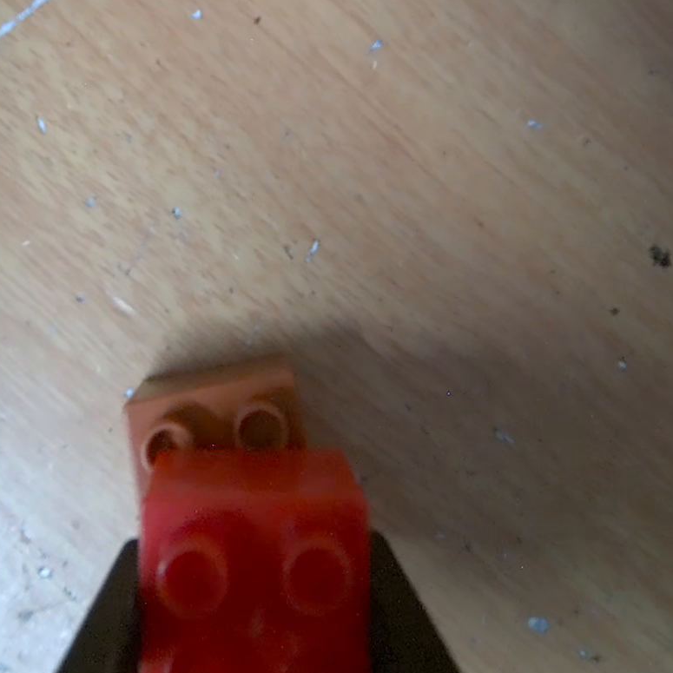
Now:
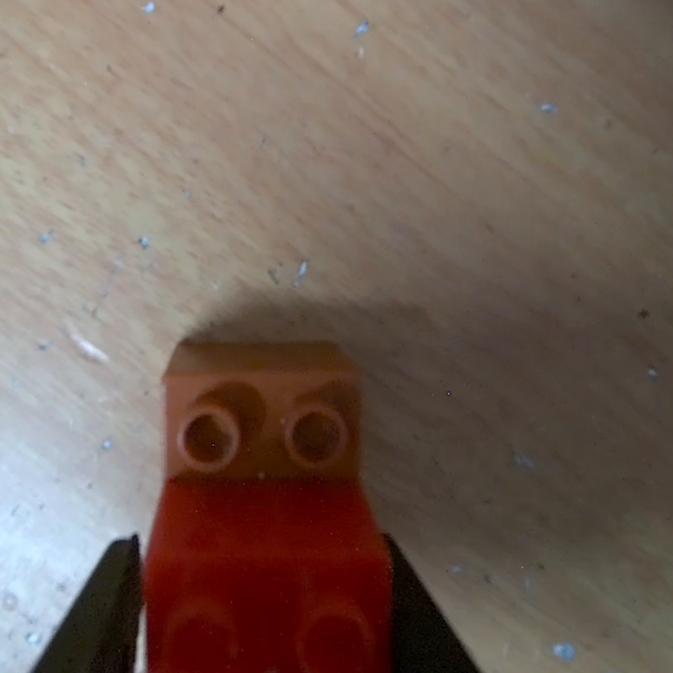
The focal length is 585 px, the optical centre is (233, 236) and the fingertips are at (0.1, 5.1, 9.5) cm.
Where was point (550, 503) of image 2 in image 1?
[528, 479]
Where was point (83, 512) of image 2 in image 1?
[103, 454]
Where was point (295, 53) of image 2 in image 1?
[318, 61]
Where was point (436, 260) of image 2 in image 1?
[431, 248]
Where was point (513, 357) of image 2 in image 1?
[497, 340]
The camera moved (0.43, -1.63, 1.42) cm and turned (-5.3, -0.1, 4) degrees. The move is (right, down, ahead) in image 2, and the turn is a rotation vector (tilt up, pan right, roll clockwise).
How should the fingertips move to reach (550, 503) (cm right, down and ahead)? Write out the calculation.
In image 1: (528, 479)
Lens distortion: small
With the camera's turn undone = (528, 479) rotated by (5.3, 0.1, -4) degrees = (534, 398)
Shift in y = 398 − 503 = -105 px
Pixels from centre = 398 − 236 = 162 px
Depth = (focal length × move down − pixels from centre × move ahead) ÷ shift = (585 × (-1.63) − 162 × 1.42) ÷ (-105) = (-953.55 − 230.04) ÷ (-105) = -1183.59 ÷ (-105) = 11.3 cm
Right of the camera ≈ 6.2 cm
Down from the camera ≈ 4.8 cm
Offset = (right, down, depth) − fingertips = (6.2, 4.8, 11.3) − (0.1, 5.1, 9.5) = (6.1, -0.3, 1.8) cm
Would the fingertips close on that exact spot? no
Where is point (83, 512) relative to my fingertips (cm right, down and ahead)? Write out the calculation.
In image 1: (103, 454)
Lens distortion: small
With the camera's turn undone = (103, 454) rotated by (5.3, 0.1, -4) degrees = (121, 402)
Shift in y = 402 − 512 = -110 px
Pixels from centre = 402 − 236 = 166 px
Depth = (focal length × move down − pixels from centre × move ahead) ÷ shift = (585 × (-1.63) − 166 × 1.42) ÷ (-110) = (-953.55 − 235.72) ÷ (-110) = -1189.27 ÷ (-110) = 10.8 cm
Right of the camera ≈ -2.8 cm
Down from the camera ≈ 4.8 cm
Offset = (right, down, depth) − fingertips = (-2.8, 4.8, 10.8) − (0.1, 5.1, 9.5) = (-2.9, -0.3, 1.3) cm
Would the fingertips close on that exact spot? maybe
